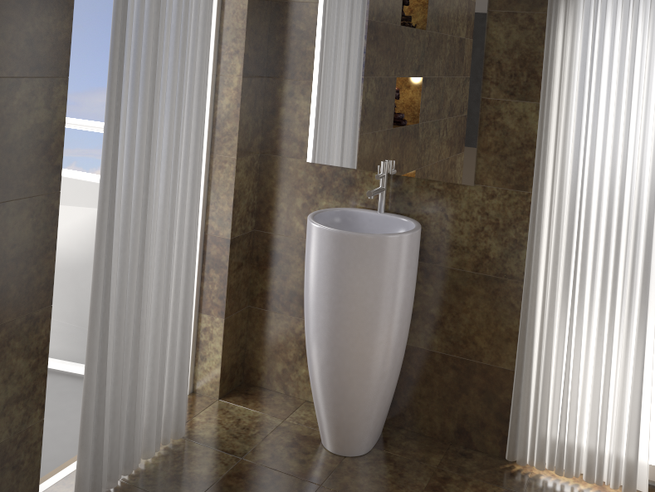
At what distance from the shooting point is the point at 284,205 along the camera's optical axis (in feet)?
11.0

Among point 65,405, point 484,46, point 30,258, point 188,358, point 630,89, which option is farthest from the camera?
point 65,405

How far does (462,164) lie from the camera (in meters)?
2.95

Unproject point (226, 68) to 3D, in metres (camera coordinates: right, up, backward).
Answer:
(-0.45, 0.77, -3.12)

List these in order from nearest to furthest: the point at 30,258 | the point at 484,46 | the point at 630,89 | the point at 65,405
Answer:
the point at 30,258 < the point at 630,89 < the point at 484,46 < the point at 65,405

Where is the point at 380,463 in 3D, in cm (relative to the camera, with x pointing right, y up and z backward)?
(21, -81, -307)

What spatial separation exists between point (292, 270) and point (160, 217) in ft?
2.76

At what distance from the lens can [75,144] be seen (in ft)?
11.1

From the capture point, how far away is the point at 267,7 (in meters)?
3.16

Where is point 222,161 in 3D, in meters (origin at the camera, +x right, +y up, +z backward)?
(-0.47, 0.37, -3.22)

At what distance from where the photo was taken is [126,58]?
7.76 ft

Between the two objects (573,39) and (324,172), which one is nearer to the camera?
(573,39)

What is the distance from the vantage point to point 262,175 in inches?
133

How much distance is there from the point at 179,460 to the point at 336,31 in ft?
5.89

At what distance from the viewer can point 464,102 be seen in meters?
2.88

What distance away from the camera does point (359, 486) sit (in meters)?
2.91

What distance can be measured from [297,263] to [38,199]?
138cm

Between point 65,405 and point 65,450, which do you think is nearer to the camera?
point 65,450

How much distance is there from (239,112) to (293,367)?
1187 mm

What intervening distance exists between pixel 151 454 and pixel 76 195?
1.21m

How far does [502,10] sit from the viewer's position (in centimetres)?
274

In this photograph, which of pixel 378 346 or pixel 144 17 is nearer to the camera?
pixel 144 17

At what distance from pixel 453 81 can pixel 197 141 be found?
106 cm
